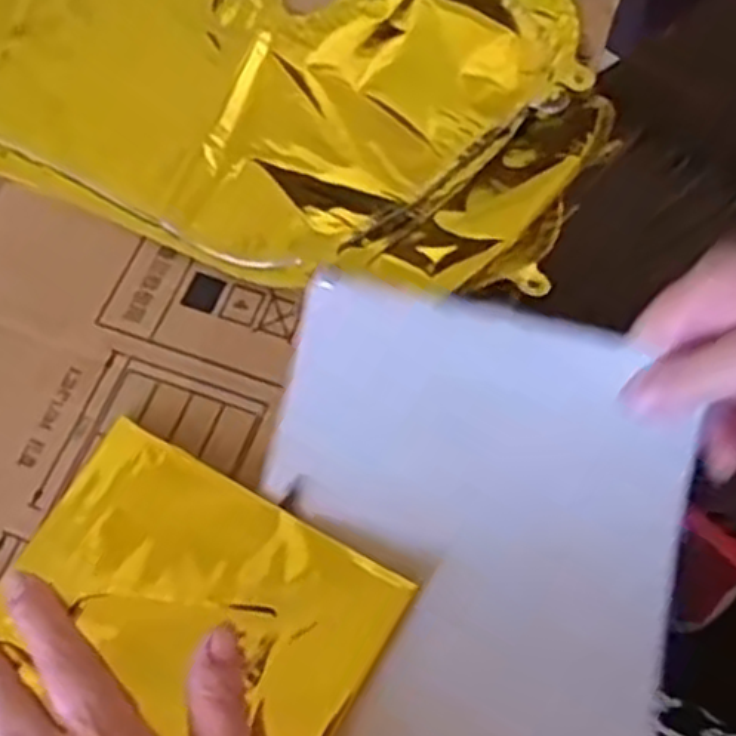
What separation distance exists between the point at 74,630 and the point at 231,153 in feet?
0.781

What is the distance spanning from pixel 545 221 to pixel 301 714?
25.4 cm

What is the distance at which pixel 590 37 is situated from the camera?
531 millimetres

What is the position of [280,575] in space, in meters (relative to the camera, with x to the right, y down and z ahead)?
(-0.033, 0.079, 0.376)

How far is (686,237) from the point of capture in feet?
2.747

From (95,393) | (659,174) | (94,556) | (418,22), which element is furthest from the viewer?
(659,174)

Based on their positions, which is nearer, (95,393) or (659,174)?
(95,393)

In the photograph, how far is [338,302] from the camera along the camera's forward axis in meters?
0.405

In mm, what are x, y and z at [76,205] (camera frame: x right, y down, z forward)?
(-135, -75, 464)

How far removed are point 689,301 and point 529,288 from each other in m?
0.085

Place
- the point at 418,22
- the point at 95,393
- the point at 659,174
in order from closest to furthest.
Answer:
1. the point at 95,393
2. the point at 418,22
3. the point at 659,174

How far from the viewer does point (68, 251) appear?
17.90 inches

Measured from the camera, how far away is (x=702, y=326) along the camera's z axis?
38.0cm

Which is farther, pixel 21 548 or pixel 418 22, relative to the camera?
pixel 418 22

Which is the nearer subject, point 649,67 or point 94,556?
point 94,556

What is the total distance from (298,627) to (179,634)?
0.145ft

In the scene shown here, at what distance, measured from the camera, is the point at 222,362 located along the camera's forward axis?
432mm

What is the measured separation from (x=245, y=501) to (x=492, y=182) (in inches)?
7.80

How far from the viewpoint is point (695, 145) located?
811 millimetres

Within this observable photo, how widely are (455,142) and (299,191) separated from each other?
8.1 cm

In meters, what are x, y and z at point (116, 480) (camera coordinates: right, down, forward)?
(-0.101, 0.045, 0.396)

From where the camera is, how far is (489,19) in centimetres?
53.7

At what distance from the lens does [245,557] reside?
1.243 ft
